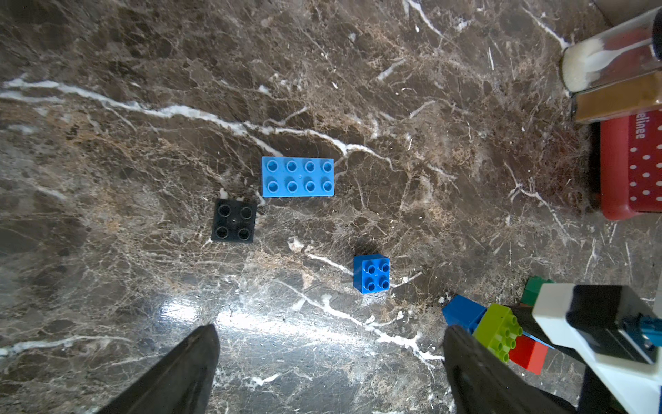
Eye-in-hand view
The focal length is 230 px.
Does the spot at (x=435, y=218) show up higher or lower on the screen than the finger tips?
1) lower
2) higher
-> 2) higher
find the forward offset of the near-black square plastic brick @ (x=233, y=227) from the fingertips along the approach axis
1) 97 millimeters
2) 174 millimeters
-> 1) 97 millimeters
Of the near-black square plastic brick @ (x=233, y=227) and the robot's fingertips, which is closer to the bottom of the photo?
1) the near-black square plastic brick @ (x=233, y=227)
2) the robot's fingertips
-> 2) the robot's fingertips
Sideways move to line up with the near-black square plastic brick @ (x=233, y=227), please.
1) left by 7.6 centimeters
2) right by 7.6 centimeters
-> 1) left by 7.6 centimeters
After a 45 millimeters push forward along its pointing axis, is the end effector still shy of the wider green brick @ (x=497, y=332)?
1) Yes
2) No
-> 1) Yes
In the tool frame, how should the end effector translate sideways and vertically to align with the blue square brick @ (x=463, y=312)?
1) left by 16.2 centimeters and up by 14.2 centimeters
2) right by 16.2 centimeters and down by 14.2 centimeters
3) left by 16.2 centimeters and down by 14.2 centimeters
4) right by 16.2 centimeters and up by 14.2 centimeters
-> 2) right by 16.2 centimeters and down by 14.2 centimeters
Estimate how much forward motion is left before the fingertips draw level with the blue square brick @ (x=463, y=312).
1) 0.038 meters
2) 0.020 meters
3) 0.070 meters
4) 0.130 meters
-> 4) 0.130 meters
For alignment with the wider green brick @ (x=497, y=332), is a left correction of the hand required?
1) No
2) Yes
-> 1) No
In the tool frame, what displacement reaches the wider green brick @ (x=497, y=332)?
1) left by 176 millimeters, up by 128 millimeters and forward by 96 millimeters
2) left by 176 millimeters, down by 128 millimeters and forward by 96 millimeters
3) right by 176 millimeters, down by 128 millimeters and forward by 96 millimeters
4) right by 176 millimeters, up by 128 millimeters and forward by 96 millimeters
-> 3) right by 176 millimeters, down by 128 millimeters and forward by 96 millimeters
